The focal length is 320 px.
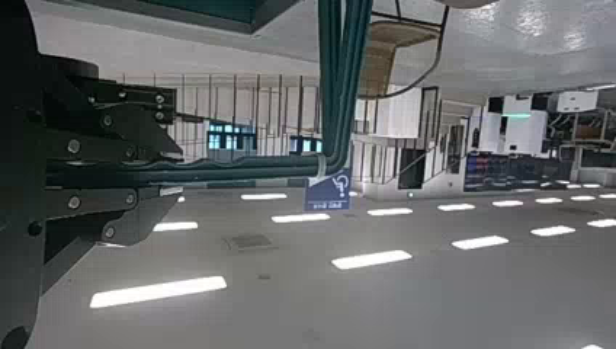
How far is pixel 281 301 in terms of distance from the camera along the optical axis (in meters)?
3.245

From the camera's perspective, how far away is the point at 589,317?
3.062 meters

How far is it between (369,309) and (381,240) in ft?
6.069

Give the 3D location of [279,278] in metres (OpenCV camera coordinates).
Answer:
(-0.356, 1.181, 3.704)

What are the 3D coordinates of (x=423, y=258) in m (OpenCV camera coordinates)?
(1.566, 1.106, 4.340)

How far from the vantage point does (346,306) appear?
3200mm

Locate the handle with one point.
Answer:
(345,87)

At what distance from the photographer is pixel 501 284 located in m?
3.679

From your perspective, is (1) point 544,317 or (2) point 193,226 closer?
(1) point 544,317

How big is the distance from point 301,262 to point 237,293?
99.6cm

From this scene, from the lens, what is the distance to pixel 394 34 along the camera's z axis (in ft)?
6.028

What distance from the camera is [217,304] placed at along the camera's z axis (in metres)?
3.159

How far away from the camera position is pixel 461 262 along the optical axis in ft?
13.895

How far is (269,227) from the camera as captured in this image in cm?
531.6

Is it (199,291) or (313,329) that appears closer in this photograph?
(313,329)

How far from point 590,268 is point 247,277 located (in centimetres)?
444.4

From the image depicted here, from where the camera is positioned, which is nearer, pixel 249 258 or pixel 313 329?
pixel 313 329

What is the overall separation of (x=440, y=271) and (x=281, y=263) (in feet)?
6.663
